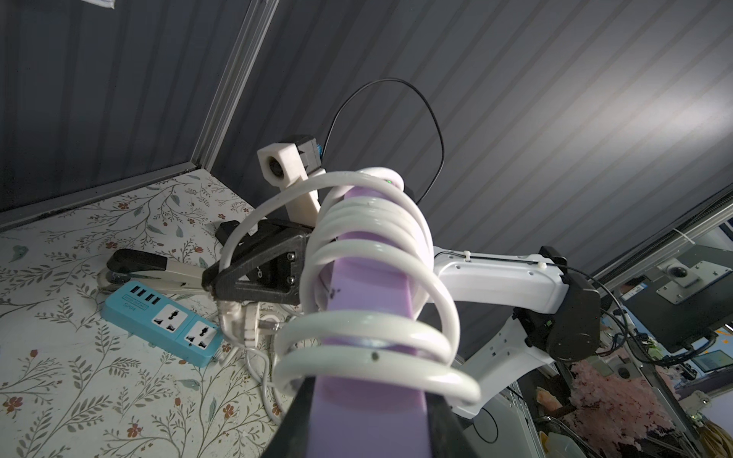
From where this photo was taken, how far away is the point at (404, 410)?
2.5 in

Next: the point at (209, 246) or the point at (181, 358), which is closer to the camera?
the point at (181, 358)

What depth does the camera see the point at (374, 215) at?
4.4 in

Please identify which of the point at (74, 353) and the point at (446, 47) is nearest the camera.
the point at (74, 353)

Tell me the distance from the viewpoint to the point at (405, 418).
2.5 in

